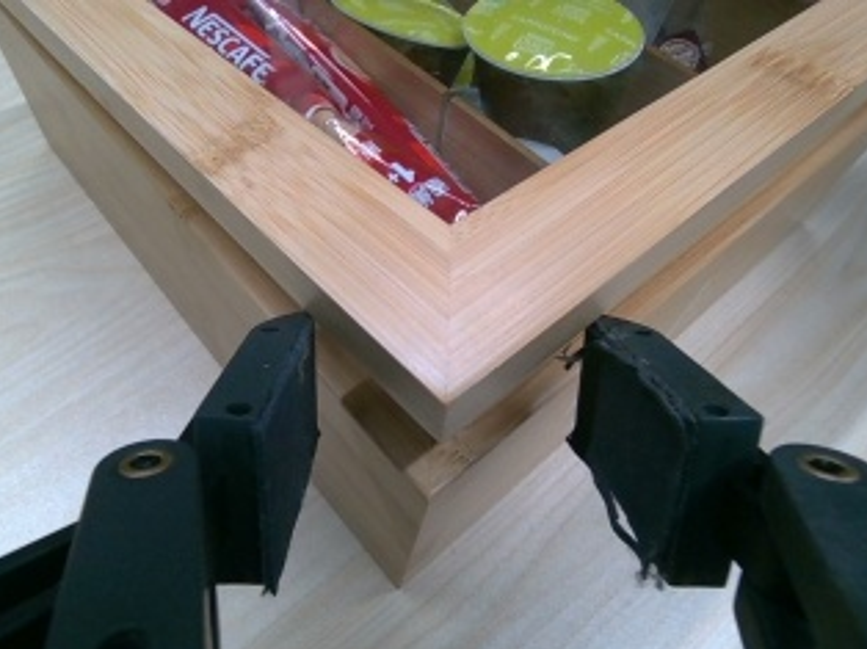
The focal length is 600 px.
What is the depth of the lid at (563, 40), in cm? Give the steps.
True size ~ 5.1 cm
Edge pixels: (468, 40), (641, 40)
Size in pixels = 641 - 468 = 173 px
Depth = focal length * true size / size in pixels = 600 * 5.1 / 173 = 17.7 cm
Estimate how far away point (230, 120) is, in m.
0.11
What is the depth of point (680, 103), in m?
0.12
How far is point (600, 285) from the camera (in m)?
0.09
